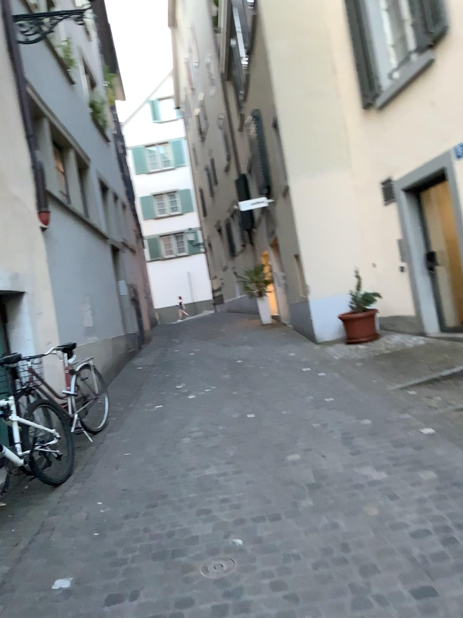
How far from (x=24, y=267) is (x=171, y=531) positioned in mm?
2888

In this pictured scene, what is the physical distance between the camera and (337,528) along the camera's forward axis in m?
2.59

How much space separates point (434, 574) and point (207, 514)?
1284 mm

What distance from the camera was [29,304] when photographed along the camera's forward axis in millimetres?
4723

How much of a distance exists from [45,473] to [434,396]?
324cm

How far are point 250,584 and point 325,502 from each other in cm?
77

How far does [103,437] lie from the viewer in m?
4.89

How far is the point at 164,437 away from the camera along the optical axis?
4594mm

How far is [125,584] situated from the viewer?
94.5 inches

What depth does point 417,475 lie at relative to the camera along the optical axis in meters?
3.04

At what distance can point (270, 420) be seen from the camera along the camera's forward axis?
457 centimetres

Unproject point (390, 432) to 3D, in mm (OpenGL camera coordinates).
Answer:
(1185, -959, -3797)

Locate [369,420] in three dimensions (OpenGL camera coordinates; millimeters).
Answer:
(1112, -944, -4121)

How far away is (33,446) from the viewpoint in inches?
143

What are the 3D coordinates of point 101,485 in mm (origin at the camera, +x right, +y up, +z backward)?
(-918, -1300, -3652)

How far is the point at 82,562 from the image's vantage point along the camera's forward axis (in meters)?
2.64
